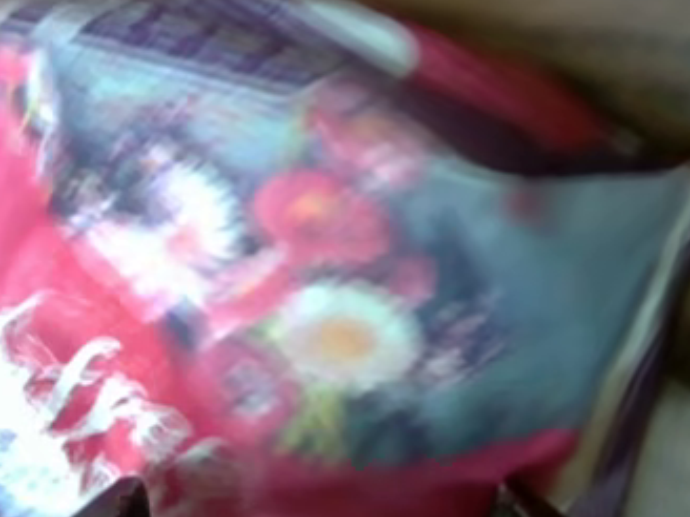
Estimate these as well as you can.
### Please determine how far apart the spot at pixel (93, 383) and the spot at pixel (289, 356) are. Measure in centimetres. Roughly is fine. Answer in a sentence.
The estimated distance from the spot at pixel (289, 356) to the spot at pixel (93, 383) is 3 cm.

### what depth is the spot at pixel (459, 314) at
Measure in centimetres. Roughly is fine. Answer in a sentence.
From where the picture was taken, the spot at pixel (459, 314) is about 8 cm away.

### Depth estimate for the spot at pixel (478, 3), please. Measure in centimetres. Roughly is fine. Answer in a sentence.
The spot at pixel (478, 3) is at a depth of 11 cm.

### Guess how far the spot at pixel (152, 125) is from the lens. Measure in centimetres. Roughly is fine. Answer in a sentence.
The spot at pixel (152, 125) lies at roughly 9 cm from the camera.

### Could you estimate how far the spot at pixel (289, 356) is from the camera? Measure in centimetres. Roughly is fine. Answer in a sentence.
The range from the camera to the spot at pixel (289, 356) is 9 cm.

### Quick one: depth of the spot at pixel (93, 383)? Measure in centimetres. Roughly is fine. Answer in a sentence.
Relative to the camera, the spot at pixel (93, 383) sits at a depth of 10 cm.

